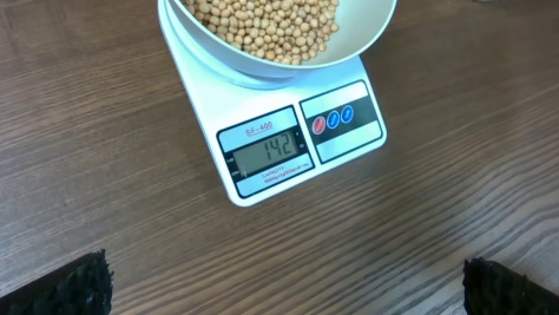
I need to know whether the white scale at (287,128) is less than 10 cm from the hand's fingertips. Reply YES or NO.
NO.

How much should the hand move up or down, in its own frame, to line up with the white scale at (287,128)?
5.4 cm down.

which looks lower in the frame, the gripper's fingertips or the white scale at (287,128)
The gripper's fingertips.

